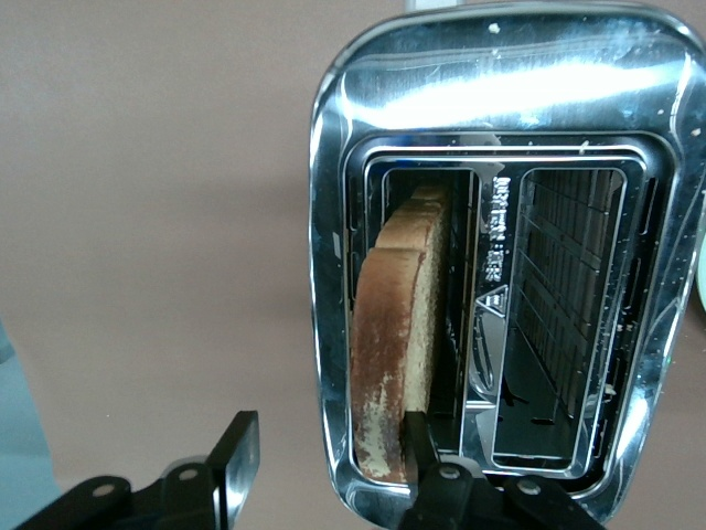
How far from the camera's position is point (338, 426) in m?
0.20

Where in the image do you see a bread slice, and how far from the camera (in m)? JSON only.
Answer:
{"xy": [398, 343], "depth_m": 0.134}

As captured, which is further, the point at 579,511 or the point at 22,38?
the point at 22,38

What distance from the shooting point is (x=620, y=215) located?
160 mm

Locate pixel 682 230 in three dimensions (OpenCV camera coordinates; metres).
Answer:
(0.121, -0.015, 0.157)

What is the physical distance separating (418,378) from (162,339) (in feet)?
1.11

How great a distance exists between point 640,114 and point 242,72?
281mm

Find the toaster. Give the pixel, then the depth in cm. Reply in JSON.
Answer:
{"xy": [498, 276], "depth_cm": 17.2}

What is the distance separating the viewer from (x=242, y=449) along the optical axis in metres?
0.14

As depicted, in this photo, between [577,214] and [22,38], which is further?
[22,38]

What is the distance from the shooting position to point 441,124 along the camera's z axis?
0.15m

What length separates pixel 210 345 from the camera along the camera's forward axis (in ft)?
1.36

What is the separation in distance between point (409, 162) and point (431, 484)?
10.8 cm

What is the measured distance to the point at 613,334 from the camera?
6.87 inches

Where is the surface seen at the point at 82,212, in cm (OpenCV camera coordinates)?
(-25.1, -5.2, 38.7)

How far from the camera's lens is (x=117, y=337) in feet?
1.40

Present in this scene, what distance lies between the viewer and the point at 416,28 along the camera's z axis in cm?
14.7

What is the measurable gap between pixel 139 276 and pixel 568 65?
38.6cm

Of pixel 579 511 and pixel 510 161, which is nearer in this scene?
pixel 579 511
